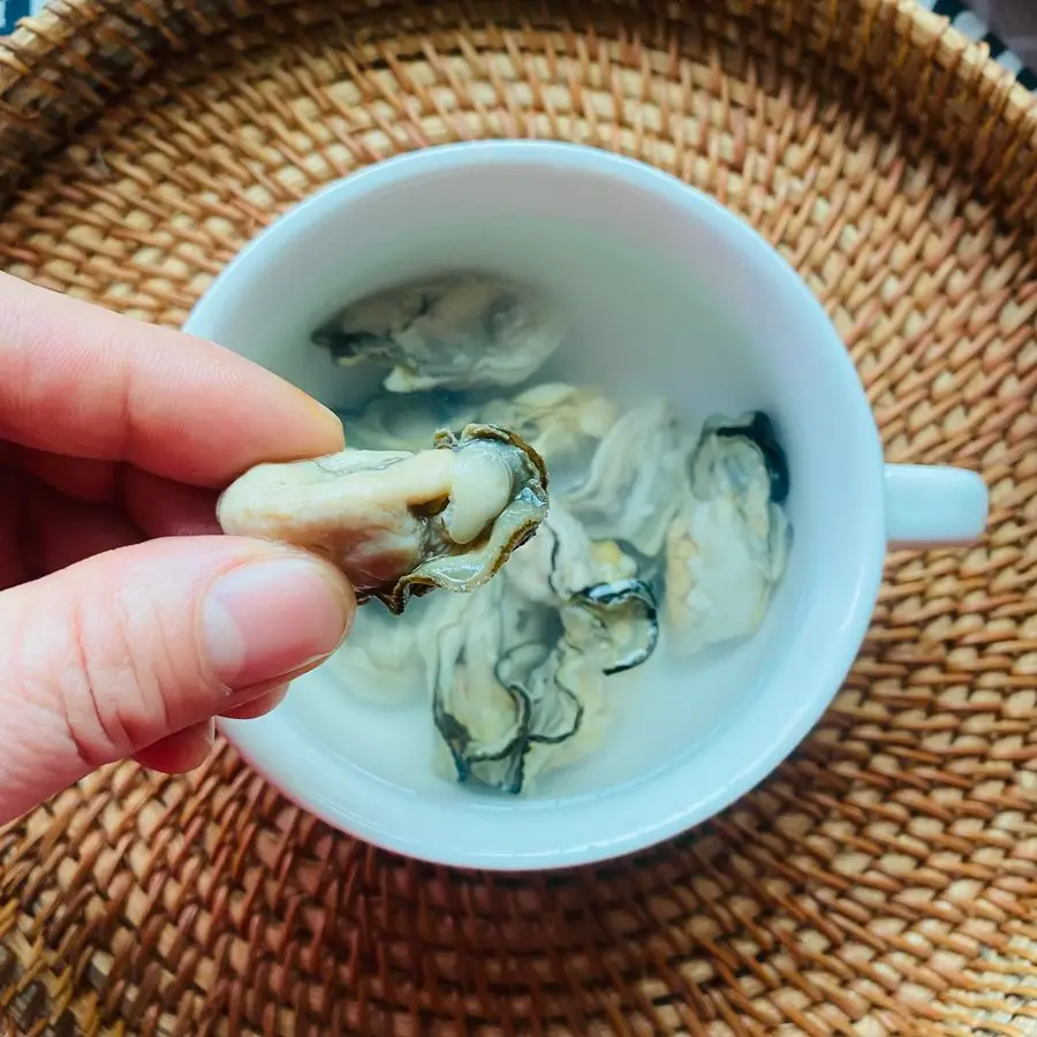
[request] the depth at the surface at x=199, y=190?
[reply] 27.8 centimeters
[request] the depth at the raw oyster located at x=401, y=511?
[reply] 20.1 centimeters
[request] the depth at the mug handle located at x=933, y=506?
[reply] 24.0 centimeters
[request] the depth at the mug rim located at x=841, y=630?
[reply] 23.9 centimeters
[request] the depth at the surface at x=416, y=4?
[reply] 28.3 centimeters
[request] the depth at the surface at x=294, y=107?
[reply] 28.1 centimeters
